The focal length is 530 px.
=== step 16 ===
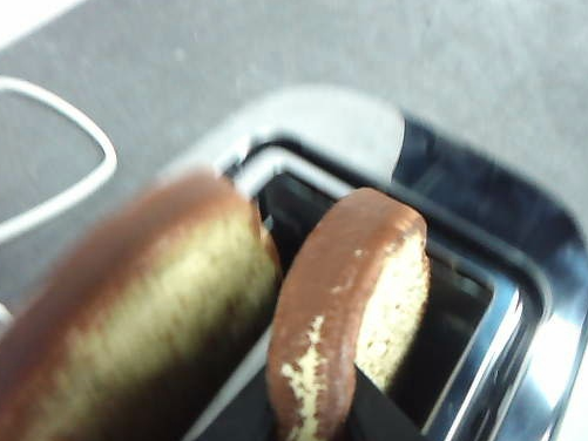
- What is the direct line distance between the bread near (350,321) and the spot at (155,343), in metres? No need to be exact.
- The straight-line distance between the bread near (350,321) and the spot at (155,343) is 0.07 metres.
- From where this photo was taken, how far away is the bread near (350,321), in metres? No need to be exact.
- The distance between the lens and the bread near (350,321) is 0.09 metres.
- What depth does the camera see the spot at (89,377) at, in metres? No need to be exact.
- Looking through the camera, the spot at (89,377) is about 0.13 metres away.
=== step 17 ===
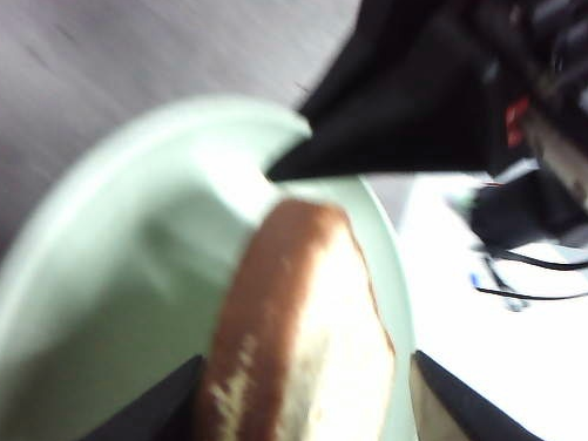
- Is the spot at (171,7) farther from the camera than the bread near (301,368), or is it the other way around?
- Comparing how far the spot at (171,7) and the bread near (301,368) are from the camera, the farther is the spot at (171,7).
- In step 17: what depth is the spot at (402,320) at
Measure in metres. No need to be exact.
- The spot at (402,320) sits 0.25 metres from the camera.
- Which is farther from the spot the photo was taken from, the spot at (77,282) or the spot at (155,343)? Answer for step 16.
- As for the spot at (77,282) and the spot at (155,343), the farther away is the spot at (155,343).
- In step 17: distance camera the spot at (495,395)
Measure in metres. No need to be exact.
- Looking through the camera, the spot at (495,395) is about 0.42 metres away.
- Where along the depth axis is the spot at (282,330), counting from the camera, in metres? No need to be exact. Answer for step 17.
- From the lens, the spot at (282,330) is about 0.10 metres away.
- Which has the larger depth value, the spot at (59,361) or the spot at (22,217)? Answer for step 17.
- Measured from the camera, the farther of the spot at (59,361) and the spot at (22,217) is the spot at (22,217).
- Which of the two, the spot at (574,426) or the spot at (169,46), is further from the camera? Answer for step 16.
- Comparing the spot at (574,426) with the spot at (169,46), the object at greater depth is the spot at (169,46).
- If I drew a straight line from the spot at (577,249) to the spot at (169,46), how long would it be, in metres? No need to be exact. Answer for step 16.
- Taking depth into account, the spot at (577,249) and the spot at (169,46) are 0.46 metres apart.
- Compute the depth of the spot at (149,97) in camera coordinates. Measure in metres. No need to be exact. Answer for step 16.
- The z-distance from the camera to the spot at (149,97) is 0.49 metres.
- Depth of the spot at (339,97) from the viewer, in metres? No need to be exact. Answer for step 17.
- The distance from the camera to the spot at (339,97) is 0.19 metres.
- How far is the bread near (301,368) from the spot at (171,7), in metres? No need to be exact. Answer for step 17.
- Measured point to point, the bread near (301,368) and the spot at (171,7) are 0.33 metres apart.
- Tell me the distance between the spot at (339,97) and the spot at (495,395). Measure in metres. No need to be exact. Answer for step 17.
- Going straight from the spot at (339,97) to the spot at (495,395) covers 0.33 metres.
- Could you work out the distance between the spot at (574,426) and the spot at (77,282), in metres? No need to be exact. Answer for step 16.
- A straight line from the spot at (574,426) to the spot at (77,282) would be 0.33 metres long.
